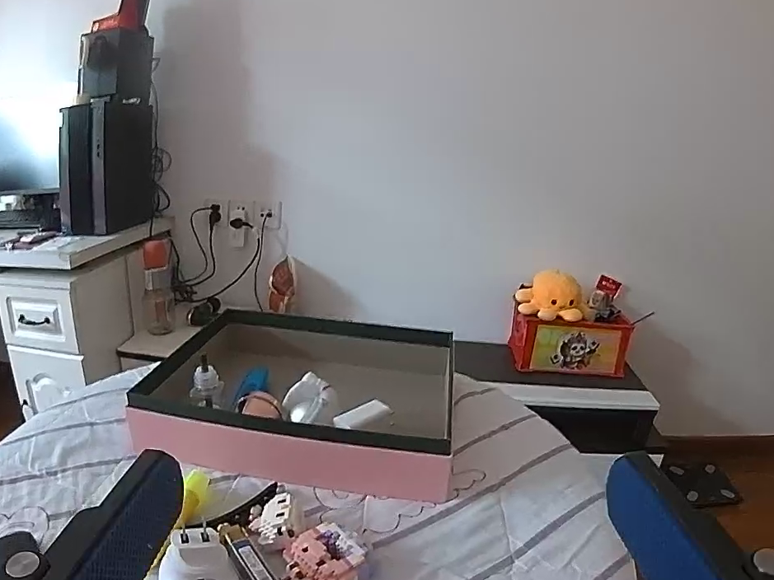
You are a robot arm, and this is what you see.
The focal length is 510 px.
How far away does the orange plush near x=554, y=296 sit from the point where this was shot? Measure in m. 1.31
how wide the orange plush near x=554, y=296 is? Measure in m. 0.19
